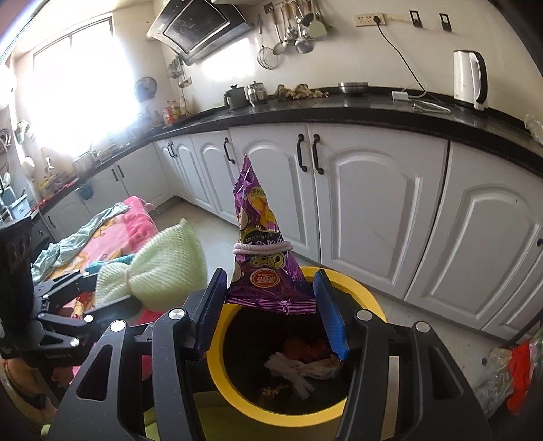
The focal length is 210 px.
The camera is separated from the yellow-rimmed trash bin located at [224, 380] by 222 mm.
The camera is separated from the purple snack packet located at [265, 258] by 105 mm.
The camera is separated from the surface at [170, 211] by 1839 mm.
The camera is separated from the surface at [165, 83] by 1806 mm.
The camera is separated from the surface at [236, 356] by 310 mm.
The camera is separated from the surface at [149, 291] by 136 mm.
